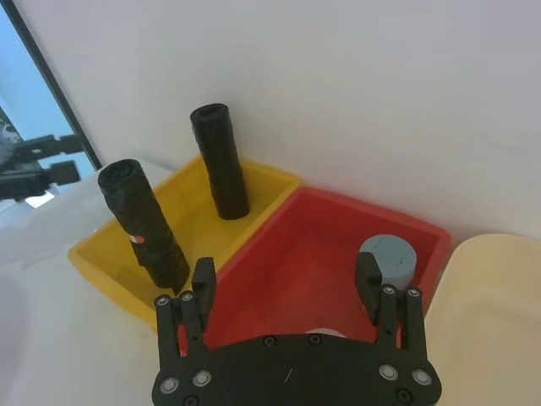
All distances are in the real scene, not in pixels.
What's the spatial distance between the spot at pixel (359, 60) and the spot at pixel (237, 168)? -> 7.9 inches
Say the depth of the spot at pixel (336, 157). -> 15.1 inches
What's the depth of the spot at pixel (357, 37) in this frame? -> 11.3 inches
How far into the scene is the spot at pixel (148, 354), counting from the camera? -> 13.5 inches
